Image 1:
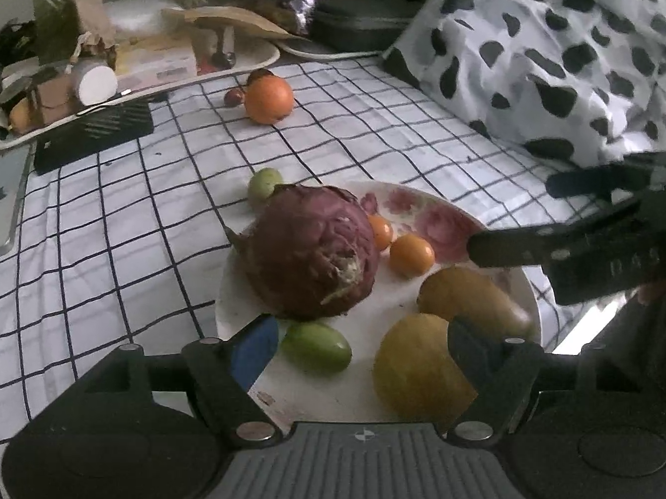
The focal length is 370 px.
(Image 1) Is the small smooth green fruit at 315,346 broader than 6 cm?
no

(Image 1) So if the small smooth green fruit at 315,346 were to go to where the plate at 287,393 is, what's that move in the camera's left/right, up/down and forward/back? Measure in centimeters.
left: 1.5 cm, then down: 2.6 cm, then back: 0.6 cm

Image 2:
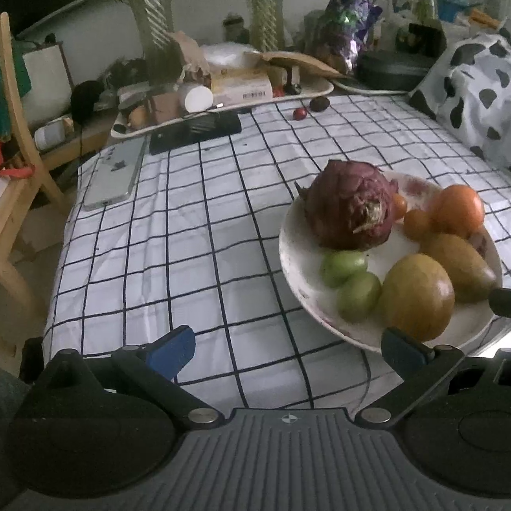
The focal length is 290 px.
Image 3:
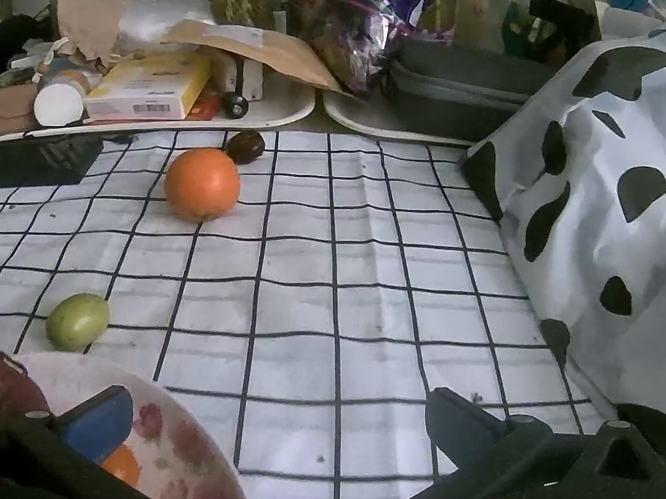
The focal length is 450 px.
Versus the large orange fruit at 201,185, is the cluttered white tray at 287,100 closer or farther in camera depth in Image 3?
farther

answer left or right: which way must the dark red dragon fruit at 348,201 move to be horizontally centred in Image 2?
left

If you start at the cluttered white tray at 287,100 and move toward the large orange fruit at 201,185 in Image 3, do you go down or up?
down

